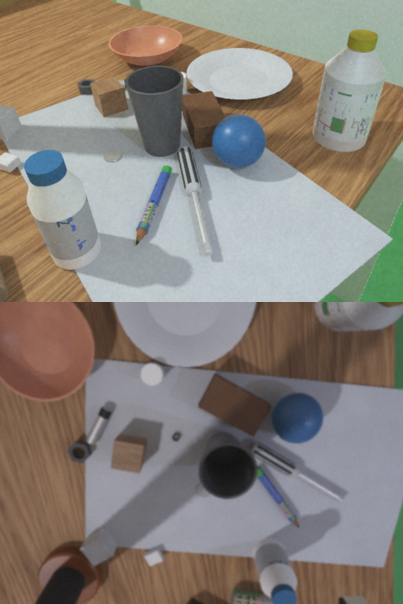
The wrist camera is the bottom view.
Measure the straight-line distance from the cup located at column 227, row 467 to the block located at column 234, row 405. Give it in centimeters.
roughly 8.7 cm

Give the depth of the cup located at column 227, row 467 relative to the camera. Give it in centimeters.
roughly 51.9 cm

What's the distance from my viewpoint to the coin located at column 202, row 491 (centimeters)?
roughly 54.3 cm

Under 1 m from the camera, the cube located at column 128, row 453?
yes

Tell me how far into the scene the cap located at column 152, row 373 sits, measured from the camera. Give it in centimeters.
roughly 47.4 cm

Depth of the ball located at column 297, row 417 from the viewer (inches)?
roughly 17.9 in

